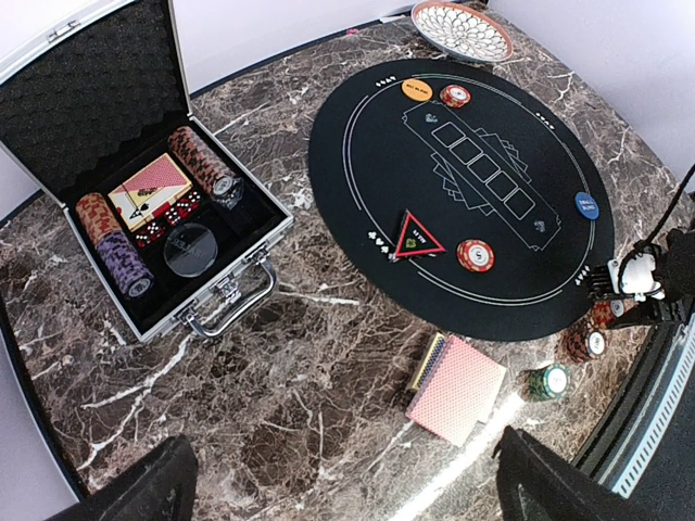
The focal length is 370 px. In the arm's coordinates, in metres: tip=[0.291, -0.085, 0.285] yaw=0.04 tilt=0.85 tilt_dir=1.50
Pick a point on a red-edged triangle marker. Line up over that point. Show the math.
Red-edged triangle marker: at (416, 241)
Going straight down, the gripper lands at: (312, 430)
Gap right in the image ≈ 0.115 m
Gap up in the image ≈ 0.203 m
Image right, in the arm's axes = (cos(yaw), sin(yaw)) = (cos(0.04), sin(0.04)) = (0.999, 0.040)
Image up, in the arm's axes = (-sin(yaw), cos(yaw)) = (-0.040, 0.999)
Move = gap right × image right + gap up × image up = 0.115 × (0.999, 0.040) + 0.203 × (-0.040, 0.999) = (0.107, 0.207) m
Goal = tip + move = (0.291, -0.085) + (0.107, 0.207) = (0.398, 0.122) m
Distance to move = √(0.107² + 0.207²) = 0.233 m
Lined up before the move (within 0.02 m)? 0.233 ≥ 0.02, so no
